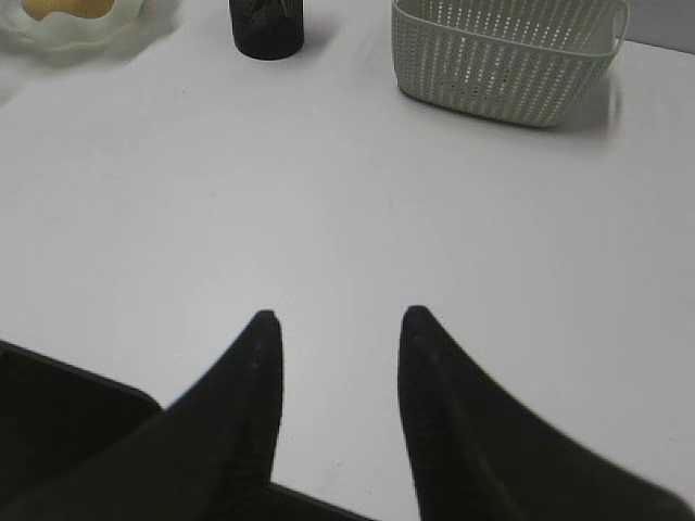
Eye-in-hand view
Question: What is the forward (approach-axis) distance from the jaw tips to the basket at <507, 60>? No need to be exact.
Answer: ~0.38m

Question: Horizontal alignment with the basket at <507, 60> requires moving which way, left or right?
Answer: right

